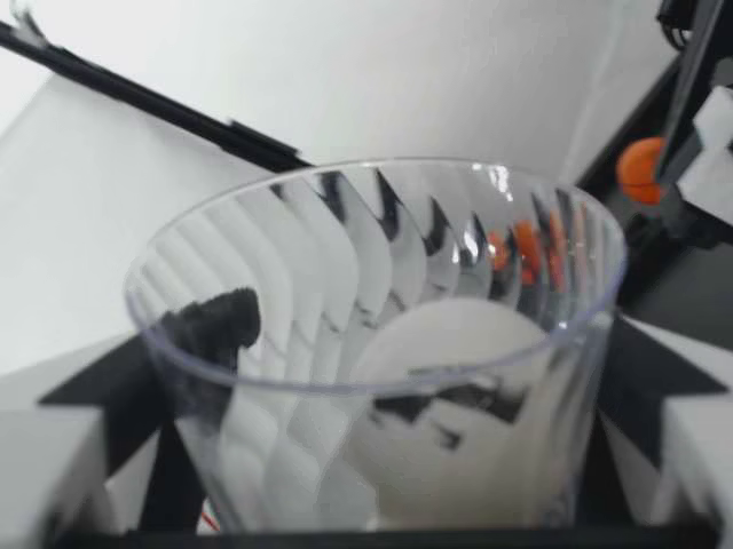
By my estimate, pixel (239, 167) is 78.4 cm from the camera.
From the camera's viewpoint, the farther of pixel (125, 161) and pixel (552, 70) is pixel (552, 70).
The distance from the camera to pixel (218, 26) comes out to 75.2 cm.
The distance of pixel (552, 70) from pixel (436, 36) is about 15.0 cm.
Measured from the camera, pixel (649, 72) is 84.4 cm away.
Taking depth into account, pixel (218, 26) and pixel (649, 72) are 48.7 cm apart.
